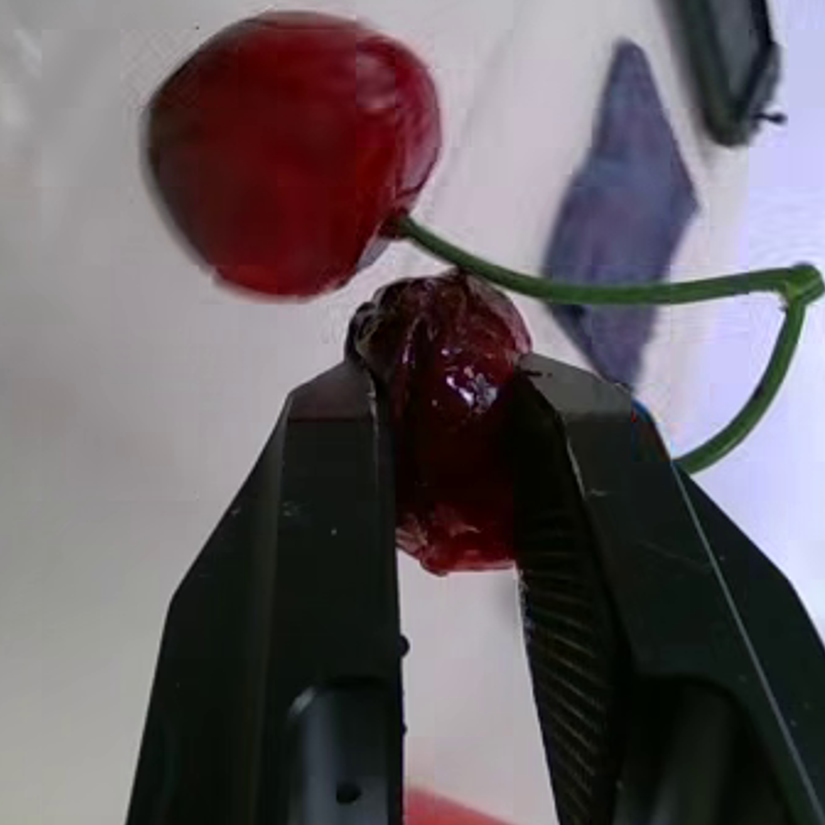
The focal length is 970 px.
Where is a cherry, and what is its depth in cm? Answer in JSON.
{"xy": [293, 133], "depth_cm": 9.7}
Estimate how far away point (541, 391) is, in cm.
8.6
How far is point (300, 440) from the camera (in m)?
0.076
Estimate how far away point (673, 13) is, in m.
0.596
